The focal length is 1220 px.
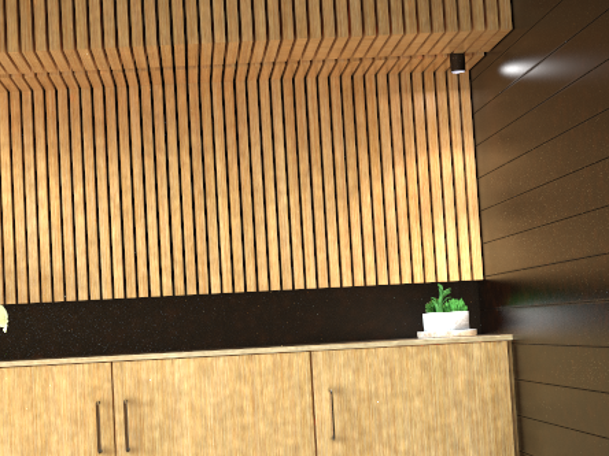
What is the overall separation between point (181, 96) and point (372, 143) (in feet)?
4.34

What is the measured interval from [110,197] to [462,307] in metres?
2.44

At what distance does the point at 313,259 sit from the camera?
8.15 meters

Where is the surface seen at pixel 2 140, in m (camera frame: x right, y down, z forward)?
(-2.02, -0.59, 8.02)

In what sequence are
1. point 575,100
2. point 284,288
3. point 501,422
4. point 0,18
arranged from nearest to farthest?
point 575,100 → point 0,18 → point 501,422 → point 284,288

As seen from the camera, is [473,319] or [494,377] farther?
[473,319]

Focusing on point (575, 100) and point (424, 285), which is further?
point (424, 285)

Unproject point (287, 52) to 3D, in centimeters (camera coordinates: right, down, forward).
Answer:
(-11, -107, 744)

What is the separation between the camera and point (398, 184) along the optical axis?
8237 mm

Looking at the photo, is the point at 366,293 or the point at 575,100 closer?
the point at 575,100

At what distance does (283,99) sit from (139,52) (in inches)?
59.3

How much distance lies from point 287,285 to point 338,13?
194 cm

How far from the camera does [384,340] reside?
8027 mm

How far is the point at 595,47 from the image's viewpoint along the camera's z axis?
5.84m

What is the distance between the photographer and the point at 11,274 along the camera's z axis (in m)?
7.95

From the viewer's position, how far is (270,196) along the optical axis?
815 centimetres

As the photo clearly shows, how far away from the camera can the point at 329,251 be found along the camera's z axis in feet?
26.8

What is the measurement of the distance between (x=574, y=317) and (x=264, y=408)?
6.73 ft

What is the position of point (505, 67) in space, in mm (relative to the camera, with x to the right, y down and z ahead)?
(1207, -968, 7446)

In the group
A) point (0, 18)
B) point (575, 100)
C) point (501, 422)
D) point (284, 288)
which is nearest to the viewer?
point (575, 100)

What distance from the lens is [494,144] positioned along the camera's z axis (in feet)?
25.6

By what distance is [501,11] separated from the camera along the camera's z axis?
7226 millimetres

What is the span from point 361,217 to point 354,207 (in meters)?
0.22
